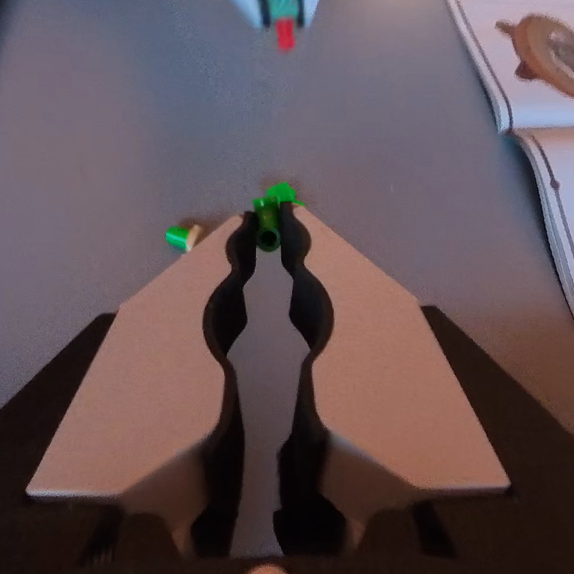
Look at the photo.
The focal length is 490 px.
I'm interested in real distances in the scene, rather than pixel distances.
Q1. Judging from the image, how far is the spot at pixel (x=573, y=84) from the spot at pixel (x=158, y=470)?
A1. 11.9 inches

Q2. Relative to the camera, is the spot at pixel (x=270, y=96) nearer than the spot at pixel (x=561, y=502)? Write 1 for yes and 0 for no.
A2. 0

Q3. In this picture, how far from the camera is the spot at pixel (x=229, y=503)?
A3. 6.5 inches

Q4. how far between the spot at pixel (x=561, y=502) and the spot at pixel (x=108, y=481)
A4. 2.3 inches

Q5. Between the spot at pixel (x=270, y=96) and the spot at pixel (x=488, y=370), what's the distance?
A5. 7.5 inches

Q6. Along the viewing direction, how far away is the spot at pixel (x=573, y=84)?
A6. 10.6 inches

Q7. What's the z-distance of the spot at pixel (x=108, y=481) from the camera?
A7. 2.6 inches

